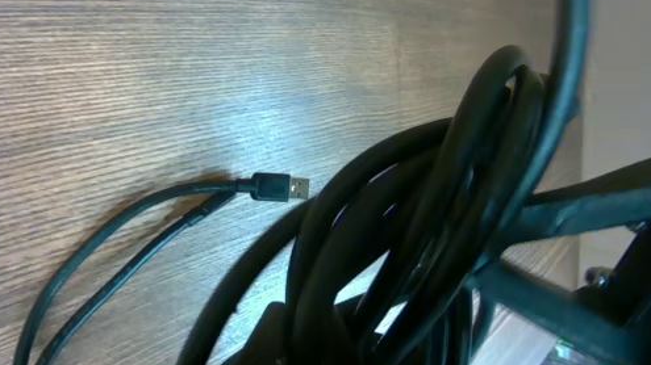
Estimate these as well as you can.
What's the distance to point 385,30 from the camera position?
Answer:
The depth is 0.321 metres.
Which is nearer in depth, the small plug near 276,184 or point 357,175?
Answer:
Point 357,175 is the nearer one.
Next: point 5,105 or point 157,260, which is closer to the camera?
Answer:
Point 5,105, I think.
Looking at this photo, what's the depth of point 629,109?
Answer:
0.638 metres.
